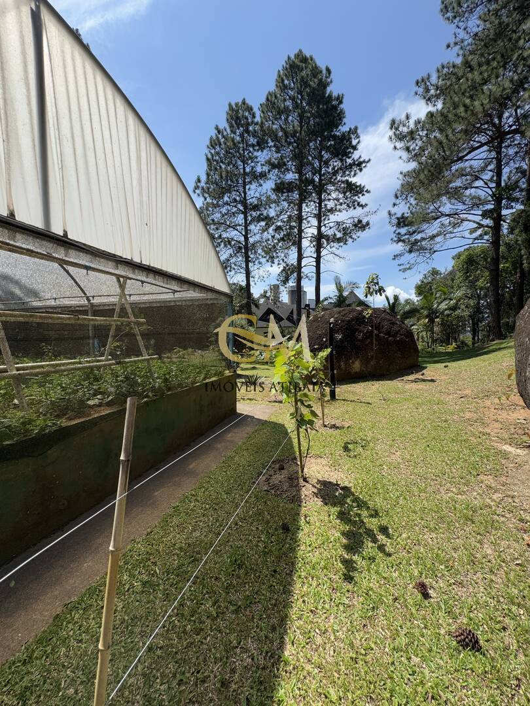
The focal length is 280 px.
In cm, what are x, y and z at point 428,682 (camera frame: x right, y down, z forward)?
(71, 143, 121)

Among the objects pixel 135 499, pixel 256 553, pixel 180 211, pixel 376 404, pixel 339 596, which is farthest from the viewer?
pixel 376 404

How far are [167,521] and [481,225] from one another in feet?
50.6

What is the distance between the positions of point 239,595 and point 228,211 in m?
15.9

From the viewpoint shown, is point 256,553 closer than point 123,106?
Yes

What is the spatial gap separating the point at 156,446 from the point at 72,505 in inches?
42.4

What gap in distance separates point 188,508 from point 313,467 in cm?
136

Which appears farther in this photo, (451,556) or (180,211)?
(180,211)

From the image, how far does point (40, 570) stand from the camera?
183 cm

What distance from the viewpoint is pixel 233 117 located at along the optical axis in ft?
45.3

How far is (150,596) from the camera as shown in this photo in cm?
163

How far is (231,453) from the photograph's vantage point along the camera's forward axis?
364 cm

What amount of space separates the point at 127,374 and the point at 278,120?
49.7ft

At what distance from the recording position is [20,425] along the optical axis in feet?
6.61

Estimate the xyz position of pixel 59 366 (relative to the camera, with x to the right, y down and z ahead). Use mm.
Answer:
(-1862, 121, 2539)

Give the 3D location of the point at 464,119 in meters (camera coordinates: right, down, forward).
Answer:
(6.12, -7.15, 8.59)

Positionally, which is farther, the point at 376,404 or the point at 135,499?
the point at 376,404

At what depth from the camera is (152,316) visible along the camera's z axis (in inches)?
145

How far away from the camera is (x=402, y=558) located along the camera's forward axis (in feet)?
6.11

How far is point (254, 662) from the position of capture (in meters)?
1.30

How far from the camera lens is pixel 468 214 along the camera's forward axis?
12.0 metres

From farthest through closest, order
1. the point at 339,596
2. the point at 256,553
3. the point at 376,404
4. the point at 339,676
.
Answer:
1. the point at 376,404
2. the point at 256,553
3. the point at 339,596
4. the point at 339,676

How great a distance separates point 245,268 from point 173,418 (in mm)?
12703
